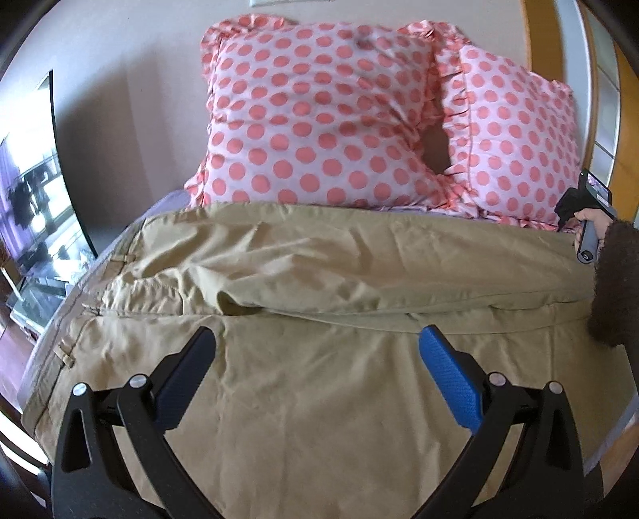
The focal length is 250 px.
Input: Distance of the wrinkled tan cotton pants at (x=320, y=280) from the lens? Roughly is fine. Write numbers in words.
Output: twenty-one centimetres
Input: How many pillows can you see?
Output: Two pillows
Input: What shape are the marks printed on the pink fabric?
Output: Round dots
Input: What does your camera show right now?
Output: Your open gripper is over a bed with a tan garment spread across it and pink polka-dot ruffled pillows behind, while a person's hand holds a dark device at the right.
